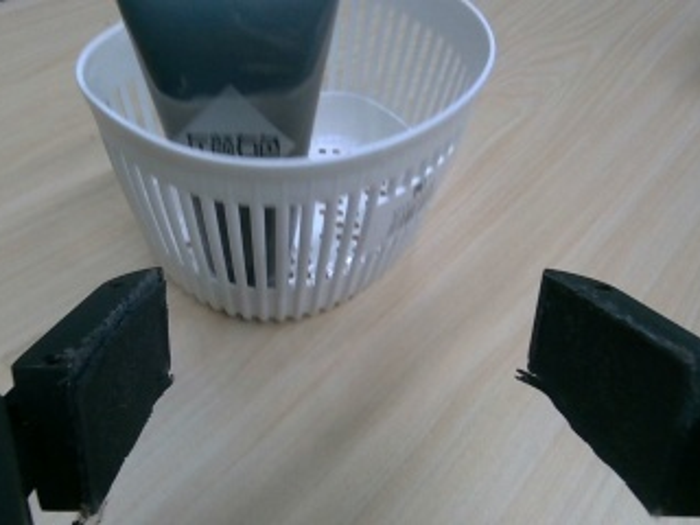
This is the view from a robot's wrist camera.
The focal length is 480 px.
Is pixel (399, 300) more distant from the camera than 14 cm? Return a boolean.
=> true
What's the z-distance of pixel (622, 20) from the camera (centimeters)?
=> 44.5 cm
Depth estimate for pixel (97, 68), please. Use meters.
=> 0.164 m
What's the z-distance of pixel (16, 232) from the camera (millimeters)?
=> 230 mm
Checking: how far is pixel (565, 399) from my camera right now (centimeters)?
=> 9.0 cm
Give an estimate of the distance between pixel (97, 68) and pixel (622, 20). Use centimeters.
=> 46.1 cm
